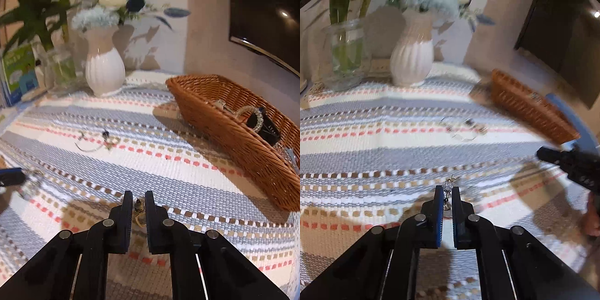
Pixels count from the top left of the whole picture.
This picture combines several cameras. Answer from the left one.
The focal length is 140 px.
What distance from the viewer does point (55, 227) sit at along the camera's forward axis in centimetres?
10.9

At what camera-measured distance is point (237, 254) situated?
4.6cm

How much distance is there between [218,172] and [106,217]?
142 mm

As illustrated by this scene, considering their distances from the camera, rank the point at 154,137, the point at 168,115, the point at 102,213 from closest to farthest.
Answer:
1. the point at 102,213
2. the point at 154,137
3. the point at 168,115

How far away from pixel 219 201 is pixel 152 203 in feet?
0.28

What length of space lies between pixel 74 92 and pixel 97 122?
0.21 metres

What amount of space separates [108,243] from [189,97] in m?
0.17

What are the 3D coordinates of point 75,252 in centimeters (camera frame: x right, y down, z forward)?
(-4.0, 5.6, 5.4)

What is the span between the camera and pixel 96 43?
219mm

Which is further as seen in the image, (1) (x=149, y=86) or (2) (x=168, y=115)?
(1) (x=149, y=86)

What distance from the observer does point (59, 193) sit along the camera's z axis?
0.453 ft

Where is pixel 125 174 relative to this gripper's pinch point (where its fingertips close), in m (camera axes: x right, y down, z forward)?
(-0.021, -0.015, 0.035)

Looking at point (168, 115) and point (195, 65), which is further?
point (195, 65)

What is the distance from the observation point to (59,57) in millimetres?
260

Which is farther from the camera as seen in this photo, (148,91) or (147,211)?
(148,91)

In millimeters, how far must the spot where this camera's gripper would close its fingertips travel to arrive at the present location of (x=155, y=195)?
23

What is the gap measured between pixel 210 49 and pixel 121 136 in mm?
318

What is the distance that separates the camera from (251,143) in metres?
0.12

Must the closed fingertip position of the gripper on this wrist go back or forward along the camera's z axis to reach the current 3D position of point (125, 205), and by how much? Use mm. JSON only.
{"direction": "back", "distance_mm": 33}

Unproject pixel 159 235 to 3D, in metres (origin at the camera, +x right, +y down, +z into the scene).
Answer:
(0.006, 0.048, 0.070)

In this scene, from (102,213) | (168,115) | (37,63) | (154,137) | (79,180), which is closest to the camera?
(102,213)

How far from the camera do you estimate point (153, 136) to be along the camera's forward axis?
210 millimetres

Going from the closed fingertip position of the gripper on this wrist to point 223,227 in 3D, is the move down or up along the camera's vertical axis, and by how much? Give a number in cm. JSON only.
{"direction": "down", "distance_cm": 3.4}

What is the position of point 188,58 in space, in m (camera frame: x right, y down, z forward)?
(0.107, -0.244, 0.312)

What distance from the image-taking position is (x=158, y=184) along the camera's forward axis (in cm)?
15.3

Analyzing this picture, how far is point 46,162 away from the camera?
0.557ft

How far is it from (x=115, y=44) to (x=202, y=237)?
18.47 inches
